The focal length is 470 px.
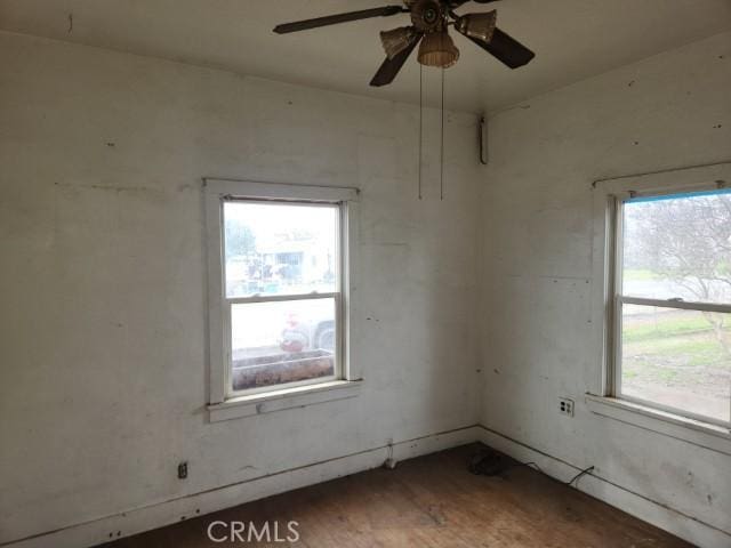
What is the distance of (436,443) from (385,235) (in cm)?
173

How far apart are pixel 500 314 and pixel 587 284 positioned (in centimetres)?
82

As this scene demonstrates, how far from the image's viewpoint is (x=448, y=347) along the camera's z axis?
3799 mm

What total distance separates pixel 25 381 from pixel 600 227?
3.43 m

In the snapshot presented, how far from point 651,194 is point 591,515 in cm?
197

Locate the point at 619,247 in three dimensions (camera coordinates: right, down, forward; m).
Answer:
(1.61, -0.17, 2.95)

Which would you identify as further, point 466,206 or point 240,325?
point 466,206

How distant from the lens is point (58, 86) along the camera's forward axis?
245cm

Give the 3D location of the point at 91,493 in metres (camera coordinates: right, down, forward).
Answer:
(-1.51, 1.21, 2.57)

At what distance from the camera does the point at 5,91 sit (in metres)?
2.34

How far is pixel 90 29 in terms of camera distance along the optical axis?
232 cm

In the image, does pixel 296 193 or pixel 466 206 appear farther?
pixel 466 206

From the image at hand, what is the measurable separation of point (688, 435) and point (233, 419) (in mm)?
2631

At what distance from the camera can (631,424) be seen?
9.27ft

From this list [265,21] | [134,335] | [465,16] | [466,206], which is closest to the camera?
[465,16]

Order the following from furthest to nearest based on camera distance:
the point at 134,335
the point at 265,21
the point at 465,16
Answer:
the point at 134,335 → the point at 265,21 → the point at 465,16

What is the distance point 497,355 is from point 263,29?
288cm

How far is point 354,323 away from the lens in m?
3.35

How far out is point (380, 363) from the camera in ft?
11.4

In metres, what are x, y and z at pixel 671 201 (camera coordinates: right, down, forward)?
(1.75, -0.42, 2.67)

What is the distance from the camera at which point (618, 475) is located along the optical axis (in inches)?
115

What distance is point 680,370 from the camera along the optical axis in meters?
2.67
